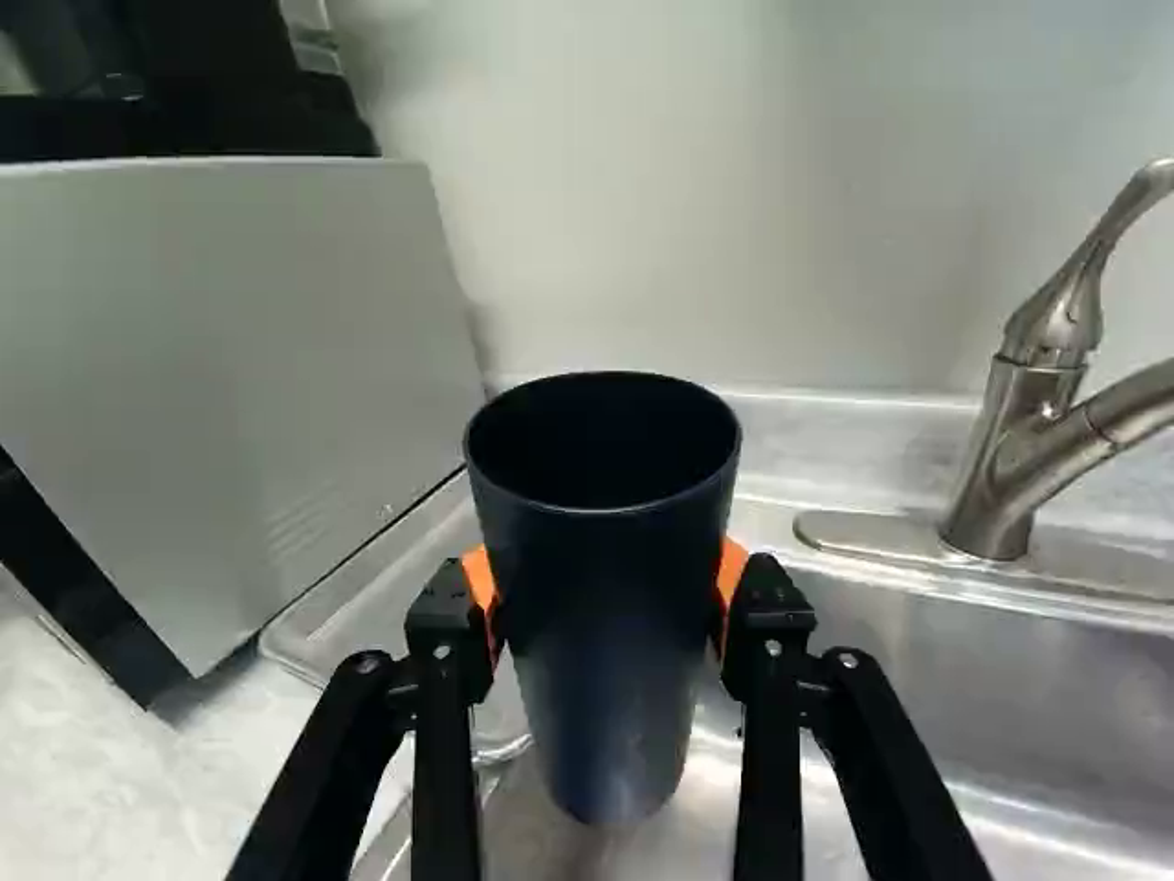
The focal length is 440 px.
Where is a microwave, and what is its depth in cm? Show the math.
Location: (221, 366)
Edge pixels: (243, 158), (243, 641)
Size in pixels = 641 - 158 = 483 px
Actual size ~ 32.1 cm
Depth = focal length * actual size / size in pixels = 440 * 32.1 / 483 = 29.2 cm
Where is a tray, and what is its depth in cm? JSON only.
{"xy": [395, 597], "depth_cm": 37.2}
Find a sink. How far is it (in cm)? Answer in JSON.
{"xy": [952, 696], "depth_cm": 34.1}
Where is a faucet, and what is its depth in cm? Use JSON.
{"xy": [1007, 452], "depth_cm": 28.1}
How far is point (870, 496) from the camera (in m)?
0.42
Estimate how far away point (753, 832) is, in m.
0.08
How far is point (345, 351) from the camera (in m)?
0.35
